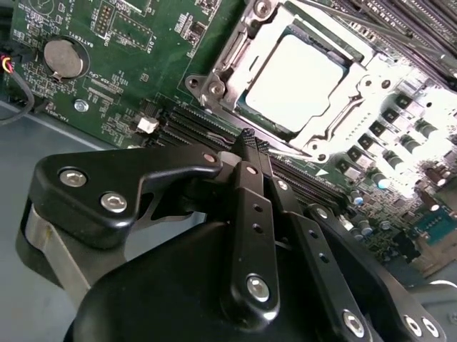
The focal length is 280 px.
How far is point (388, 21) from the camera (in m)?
0.14
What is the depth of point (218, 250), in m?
0.08
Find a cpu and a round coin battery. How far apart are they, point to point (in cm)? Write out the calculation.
Cpu: at (297, 81), depth: about 15.3 cm
Round coin battery: at (63, 57), depth: about 14.9 cm
Offset across the image: about 12.6 cm
Depth offset = 15.3 - 14.9 = 0.4 cm
Straight-line distance = sqrt(offset across the image^2 + depth offset^2) = sqrt(12.6^2 + 0.4^2) = 12.6 cm
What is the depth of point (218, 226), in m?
0.09
